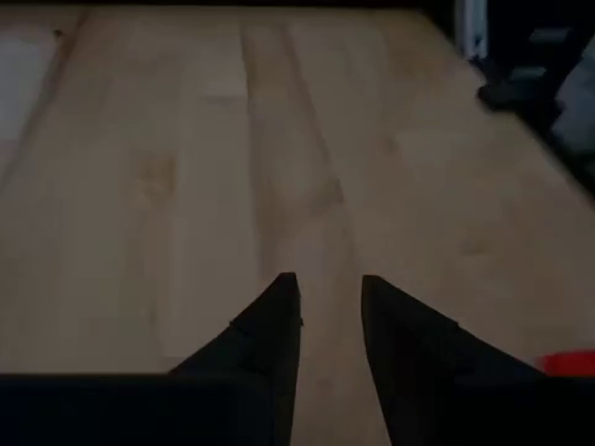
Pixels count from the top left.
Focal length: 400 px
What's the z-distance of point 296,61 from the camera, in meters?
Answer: Around 0.33 m.
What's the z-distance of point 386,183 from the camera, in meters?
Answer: Around 0.23 m.
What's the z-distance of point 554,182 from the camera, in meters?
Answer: Around 0.24 m.
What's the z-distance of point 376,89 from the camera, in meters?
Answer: Around 0.30 m.
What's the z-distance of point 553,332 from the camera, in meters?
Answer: Around 0.17 m.
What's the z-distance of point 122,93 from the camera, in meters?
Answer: Around 0.28 m.
